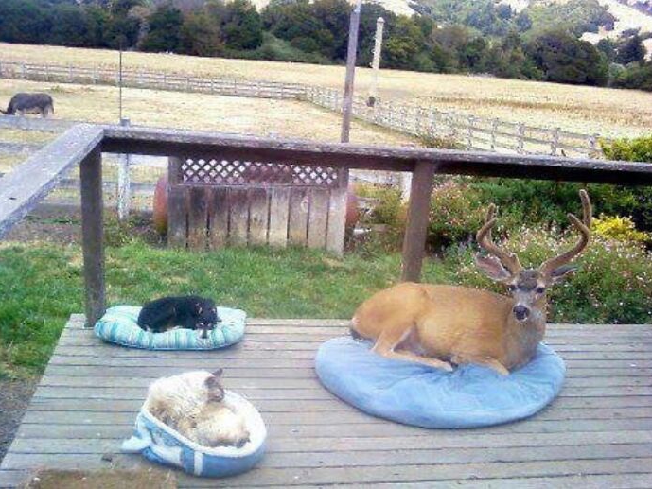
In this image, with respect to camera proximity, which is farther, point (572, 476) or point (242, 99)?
point (242, 99)

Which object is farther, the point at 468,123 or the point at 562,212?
the point at 468,123

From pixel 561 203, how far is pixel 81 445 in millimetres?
7664

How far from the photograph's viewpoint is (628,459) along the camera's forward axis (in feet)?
10.2

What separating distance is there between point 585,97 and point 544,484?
125 ft

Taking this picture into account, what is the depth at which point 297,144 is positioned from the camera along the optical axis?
3.92m

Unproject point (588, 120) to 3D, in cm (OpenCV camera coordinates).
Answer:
(1058, -501, 3122)

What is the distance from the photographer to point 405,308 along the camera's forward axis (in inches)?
150

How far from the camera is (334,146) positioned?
395cm

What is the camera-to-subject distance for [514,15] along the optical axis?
48.9 metres

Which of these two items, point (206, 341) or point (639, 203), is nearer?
point (206, 341)

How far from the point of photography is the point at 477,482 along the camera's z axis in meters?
2.86

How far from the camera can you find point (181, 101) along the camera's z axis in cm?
3264

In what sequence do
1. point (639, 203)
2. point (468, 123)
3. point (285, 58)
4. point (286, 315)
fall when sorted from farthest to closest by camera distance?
point (285, 58)
point (468, 123)
point (639, 203)
point (286, 315)

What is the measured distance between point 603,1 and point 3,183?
33.6 metres

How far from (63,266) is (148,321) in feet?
12.8

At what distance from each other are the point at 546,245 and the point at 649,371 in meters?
3.33

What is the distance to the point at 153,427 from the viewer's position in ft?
9.30

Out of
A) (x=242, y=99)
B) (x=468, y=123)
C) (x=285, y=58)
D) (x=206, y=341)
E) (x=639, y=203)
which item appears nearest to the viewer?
(x=206, y=341)

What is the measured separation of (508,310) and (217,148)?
1688 millimetres

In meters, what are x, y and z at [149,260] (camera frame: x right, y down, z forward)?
(-1.80, 0.16, 7.86)

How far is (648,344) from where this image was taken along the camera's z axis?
4432mm

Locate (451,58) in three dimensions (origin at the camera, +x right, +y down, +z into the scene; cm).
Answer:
(739, -1095, 4545)
